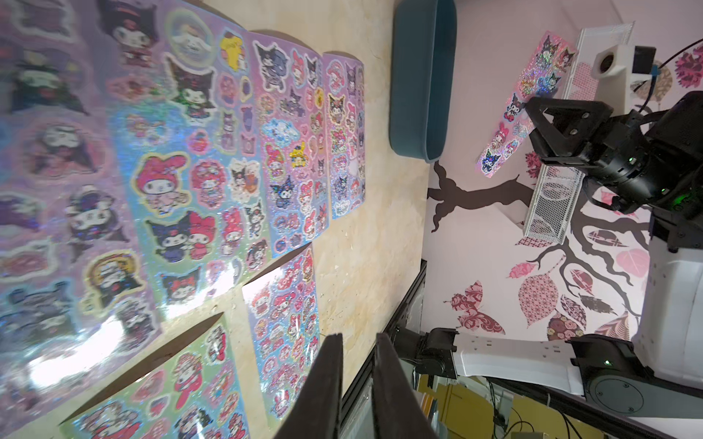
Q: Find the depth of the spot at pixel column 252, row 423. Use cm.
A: 23.3
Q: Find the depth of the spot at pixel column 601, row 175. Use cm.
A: 31.8
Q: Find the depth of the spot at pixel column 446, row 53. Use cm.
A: 45.9
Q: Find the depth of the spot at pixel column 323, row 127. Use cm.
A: 25.7
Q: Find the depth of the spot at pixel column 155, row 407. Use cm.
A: 15.3
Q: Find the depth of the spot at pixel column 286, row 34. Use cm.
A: 20.0
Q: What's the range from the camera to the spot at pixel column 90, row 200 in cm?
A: 11.3
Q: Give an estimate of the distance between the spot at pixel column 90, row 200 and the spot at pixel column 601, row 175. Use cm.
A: 49.1
